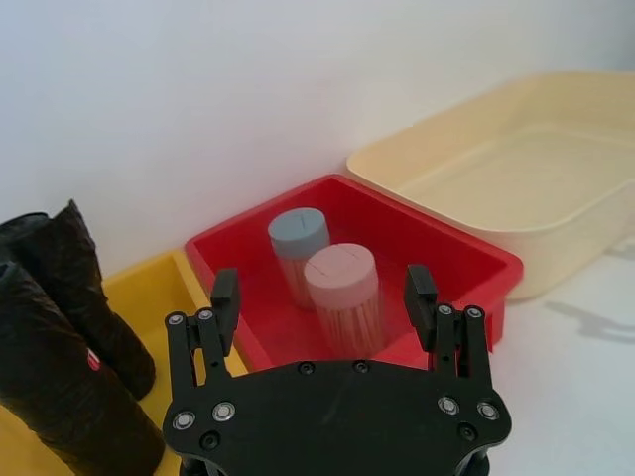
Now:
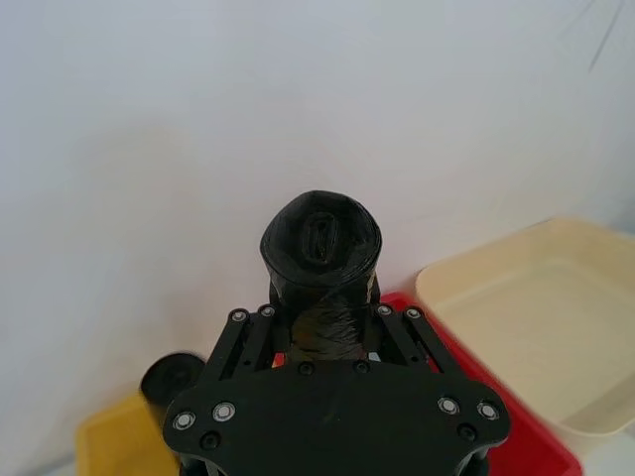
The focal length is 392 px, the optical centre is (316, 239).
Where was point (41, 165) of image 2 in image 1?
out of view
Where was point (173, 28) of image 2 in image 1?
out of view
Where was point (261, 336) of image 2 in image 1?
on the gripper
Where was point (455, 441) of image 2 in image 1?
on the gripper
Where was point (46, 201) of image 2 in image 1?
out of view
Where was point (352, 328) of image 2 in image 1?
moved
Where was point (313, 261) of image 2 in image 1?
moved
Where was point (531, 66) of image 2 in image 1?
out of view
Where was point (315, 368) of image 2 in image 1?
on the gripper
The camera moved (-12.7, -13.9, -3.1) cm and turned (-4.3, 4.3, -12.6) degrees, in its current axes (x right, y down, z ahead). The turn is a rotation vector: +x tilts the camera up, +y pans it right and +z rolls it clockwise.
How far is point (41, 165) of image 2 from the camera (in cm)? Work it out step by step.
In image 1: out of view, so can't triangulate
Depth ≈ 23.7 cm
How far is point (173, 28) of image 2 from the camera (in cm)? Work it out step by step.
In image 1: out of view, so can't triangulate
Depth ≈ 23.9 cm
